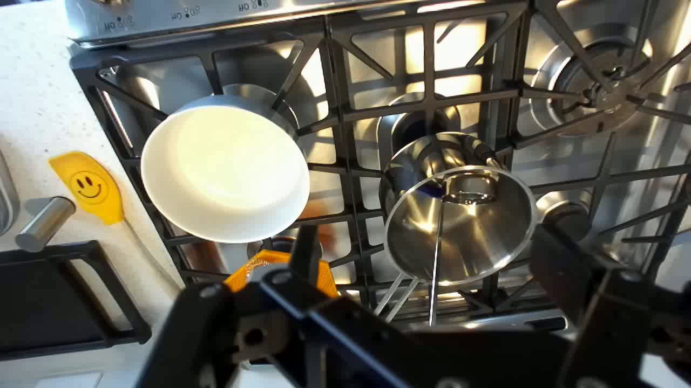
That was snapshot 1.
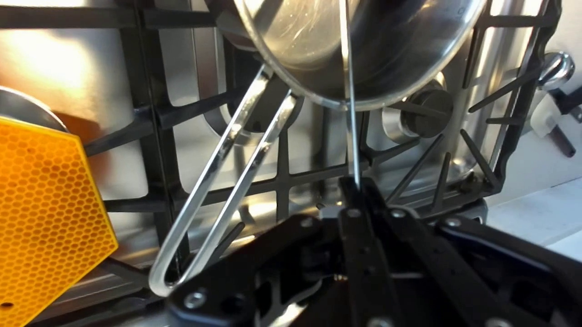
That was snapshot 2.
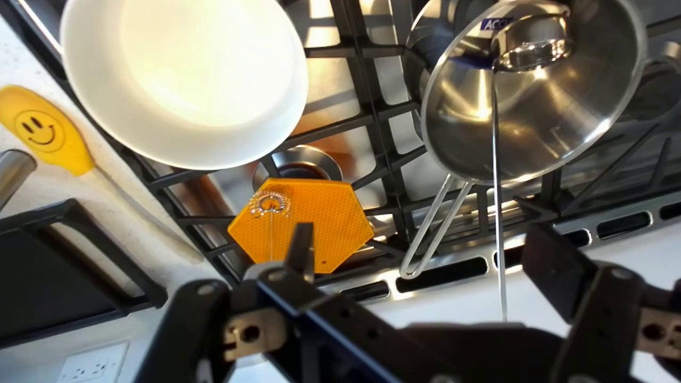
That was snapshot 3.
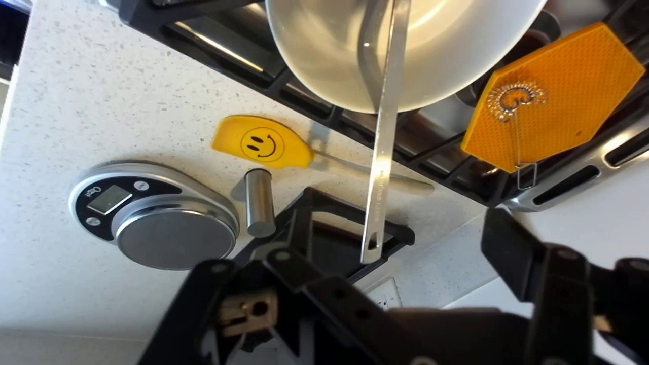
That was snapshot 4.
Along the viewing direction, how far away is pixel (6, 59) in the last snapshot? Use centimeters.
32.5 centimeters.
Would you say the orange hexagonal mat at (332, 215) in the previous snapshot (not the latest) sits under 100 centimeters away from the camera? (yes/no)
Yes.
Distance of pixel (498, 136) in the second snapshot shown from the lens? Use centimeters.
50.8 centimeters.
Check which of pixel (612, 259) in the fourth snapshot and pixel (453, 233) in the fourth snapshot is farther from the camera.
Pixel (453, 233) in the fourth snapshot.
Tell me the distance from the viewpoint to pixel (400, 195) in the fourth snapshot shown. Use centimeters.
55.4 centimeters.
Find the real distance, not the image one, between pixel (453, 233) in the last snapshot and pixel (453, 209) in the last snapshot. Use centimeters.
7.4 centimeters.
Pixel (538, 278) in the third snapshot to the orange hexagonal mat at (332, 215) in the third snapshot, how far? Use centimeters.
36.8 centimeters.
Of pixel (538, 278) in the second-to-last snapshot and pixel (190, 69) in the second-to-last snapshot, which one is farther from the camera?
Pixel (190, 69) in the second-to-last snapshot.
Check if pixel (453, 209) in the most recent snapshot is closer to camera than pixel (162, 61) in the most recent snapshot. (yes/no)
No.
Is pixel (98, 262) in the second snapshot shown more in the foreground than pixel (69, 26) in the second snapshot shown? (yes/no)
No.
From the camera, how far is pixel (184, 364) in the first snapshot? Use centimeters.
8.3 centimeters.
